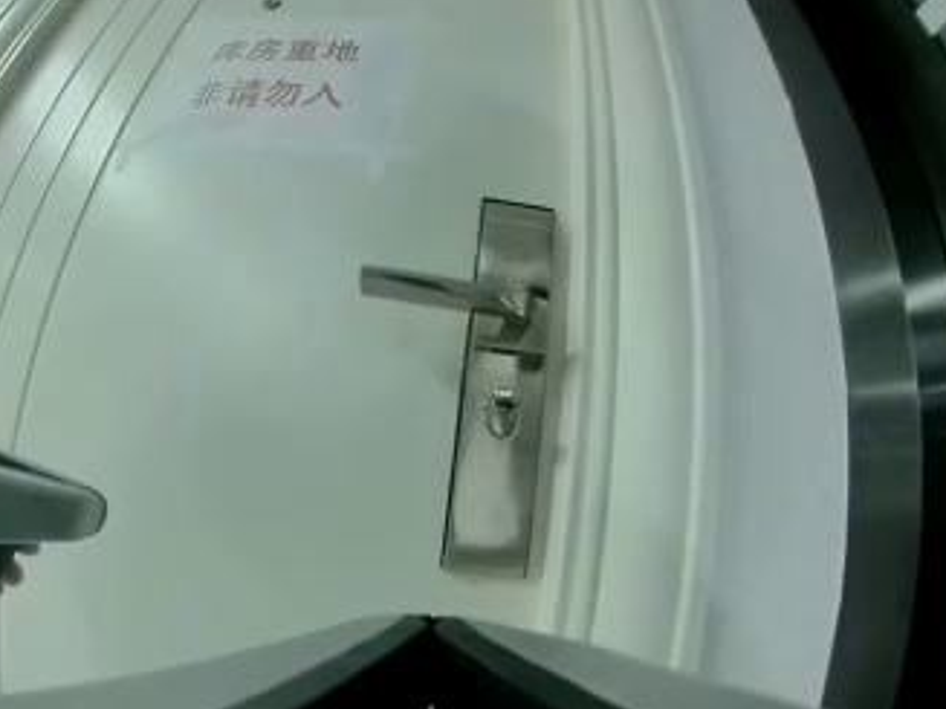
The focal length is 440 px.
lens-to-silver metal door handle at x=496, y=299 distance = 30.8 centimeters
